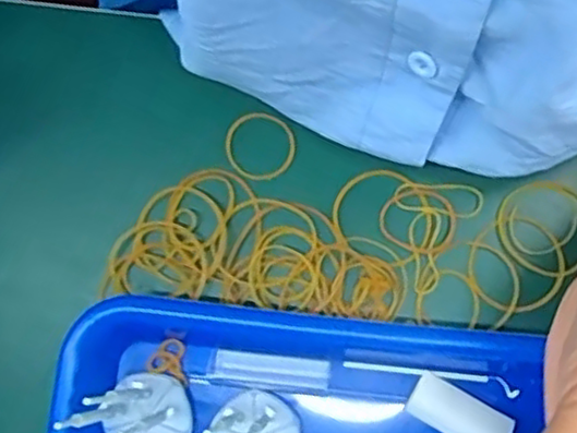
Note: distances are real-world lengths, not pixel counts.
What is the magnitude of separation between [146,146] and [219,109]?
41 millimetres

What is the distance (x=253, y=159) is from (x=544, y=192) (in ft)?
0.458

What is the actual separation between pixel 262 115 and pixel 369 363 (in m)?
0.128

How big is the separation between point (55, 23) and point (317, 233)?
0.175m

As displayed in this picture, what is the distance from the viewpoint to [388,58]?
0.289 m

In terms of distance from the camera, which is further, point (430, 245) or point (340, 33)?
point (430, 245)

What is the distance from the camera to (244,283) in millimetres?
344

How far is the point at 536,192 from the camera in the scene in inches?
13.21

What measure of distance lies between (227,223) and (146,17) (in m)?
0.112

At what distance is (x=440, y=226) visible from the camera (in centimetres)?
33.9

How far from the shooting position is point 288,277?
13.47 inches

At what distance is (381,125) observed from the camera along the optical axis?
320mm

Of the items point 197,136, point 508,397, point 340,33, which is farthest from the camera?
point 197,136

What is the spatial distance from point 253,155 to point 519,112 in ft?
0.451

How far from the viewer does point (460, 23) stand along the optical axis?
246 millimetres

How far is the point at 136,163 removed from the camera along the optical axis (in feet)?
1.204

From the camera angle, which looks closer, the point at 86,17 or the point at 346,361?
the point at 346,361

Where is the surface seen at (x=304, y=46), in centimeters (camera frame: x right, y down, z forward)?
(0.7, -6.7, 28.8)

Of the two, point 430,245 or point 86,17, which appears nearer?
point 430,245

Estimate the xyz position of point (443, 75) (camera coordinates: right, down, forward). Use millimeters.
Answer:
(60, -55, 279)

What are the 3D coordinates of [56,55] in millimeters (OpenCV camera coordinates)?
(-119, -83, 383)

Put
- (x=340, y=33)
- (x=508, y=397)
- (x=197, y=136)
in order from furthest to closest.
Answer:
(x=197, y=136) > (x=508, y=397) > (x=340, y=33)

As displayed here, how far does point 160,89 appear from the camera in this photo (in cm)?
36.5
